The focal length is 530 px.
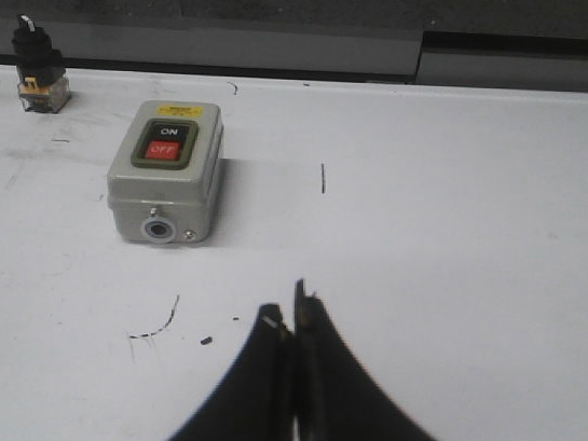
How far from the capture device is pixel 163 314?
0.290m

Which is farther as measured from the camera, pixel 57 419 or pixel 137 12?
pixel 137 12

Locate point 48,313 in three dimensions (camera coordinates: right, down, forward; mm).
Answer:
(-132, 50, 286)

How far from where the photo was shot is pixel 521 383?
0.270m

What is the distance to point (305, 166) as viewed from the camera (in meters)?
0.405

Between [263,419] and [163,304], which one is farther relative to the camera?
[163,304]

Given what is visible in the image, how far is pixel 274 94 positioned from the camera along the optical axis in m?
0.490

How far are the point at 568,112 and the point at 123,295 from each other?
0.417 metres

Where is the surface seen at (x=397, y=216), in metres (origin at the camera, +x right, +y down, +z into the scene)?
(0.071, -0.003, 0.365)

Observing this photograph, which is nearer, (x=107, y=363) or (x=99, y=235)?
(x=107, y=363)

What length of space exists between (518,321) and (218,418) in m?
0.266

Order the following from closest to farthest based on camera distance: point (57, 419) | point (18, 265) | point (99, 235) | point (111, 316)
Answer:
point (57, 419) → point (111, 316) → point (18, 265) → point (99, 235)

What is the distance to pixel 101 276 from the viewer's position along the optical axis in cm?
30.8

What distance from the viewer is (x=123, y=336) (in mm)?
277

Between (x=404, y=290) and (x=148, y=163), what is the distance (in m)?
0.165

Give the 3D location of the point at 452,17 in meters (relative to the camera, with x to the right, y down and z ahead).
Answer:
(0.138, -0.177, 0.463)

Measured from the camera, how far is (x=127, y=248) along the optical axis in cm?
32.6

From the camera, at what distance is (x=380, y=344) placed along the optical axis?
0.283 metres

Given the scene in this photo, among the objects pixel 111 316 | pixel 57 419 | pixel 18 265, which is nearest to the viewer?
pixel 57 419

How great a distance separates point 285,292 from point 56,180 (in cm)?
19.0

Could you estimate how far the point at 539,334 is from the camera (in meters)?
0.293

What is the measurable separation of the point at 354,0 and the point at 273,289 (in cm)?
28.0

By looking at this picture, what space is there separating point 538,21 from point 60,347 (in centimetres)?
45.0
